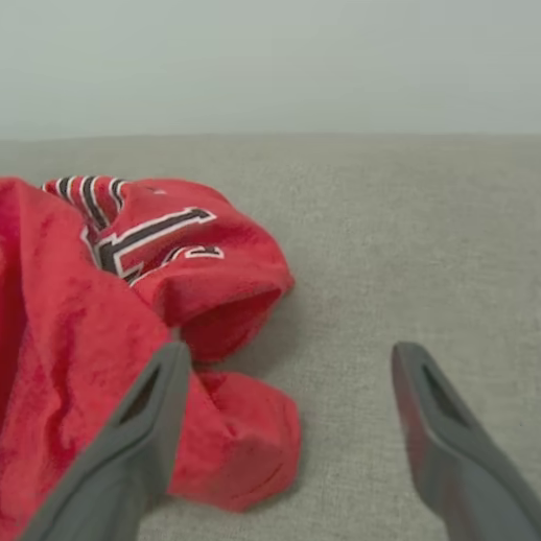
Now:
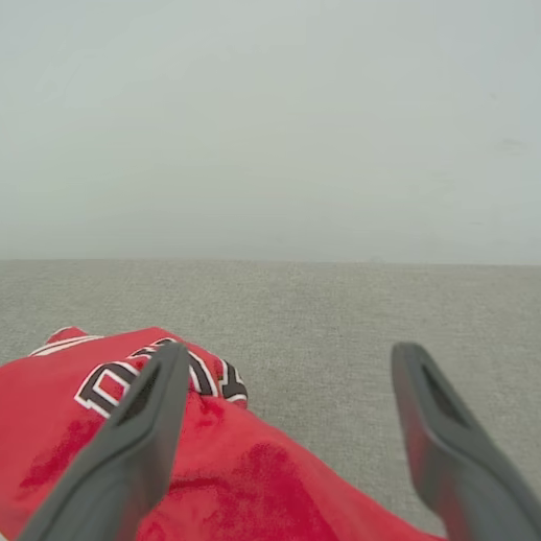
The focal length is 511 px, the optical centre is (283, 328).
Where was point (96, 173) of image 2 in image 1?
[167, 39]
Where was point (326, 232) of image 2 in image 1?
[420, 105]
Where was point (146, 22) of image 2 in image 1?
out of view
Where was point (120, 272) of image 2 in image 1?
[199, 143]
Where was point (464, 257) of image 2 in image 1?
out of view
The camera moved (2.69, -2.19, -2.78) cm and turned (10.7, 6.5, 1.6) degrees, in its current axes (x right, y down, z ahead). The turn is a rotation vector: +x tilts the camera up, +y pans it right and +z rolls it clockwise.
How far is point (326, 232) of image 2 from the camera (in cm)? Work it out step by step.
In image 1: (420, 105)
Lens distortion: small
With the camera's turn undone = (420, 105) rotated by (-10.7, -6.5, -1.6) degrees = (349, 212)
Parallax in x = 349 − 326 = 23 px
Pixels from centre = 349 − 283 = 66 px
Depth = (focal length × move right − pixels from centre × move ahead) ÷ parallax = (511 × 2.69 − 66 × (-2.78)) ÷ 23 = (1374.59 − (-183.48)) ÷ 23 = 1558.07 ÷ 23 = 67.7 cm
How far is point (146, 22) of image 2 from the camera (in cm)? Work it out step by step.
In image 1: out of view, so can't triangulate
Depth ≈ 55.0 cm
